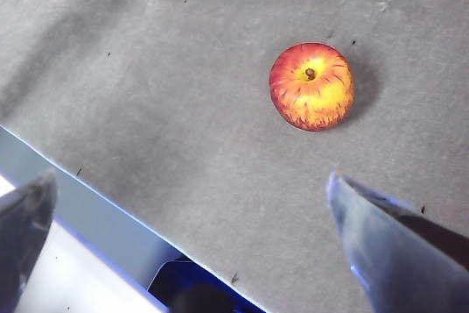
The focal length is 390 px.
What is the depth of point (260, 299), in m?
0.33
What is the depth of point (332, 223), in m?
0.33
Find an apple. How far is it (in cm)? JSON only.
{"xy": [312, 85], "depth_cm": 31.8}
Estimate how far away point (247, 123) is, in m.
0.40
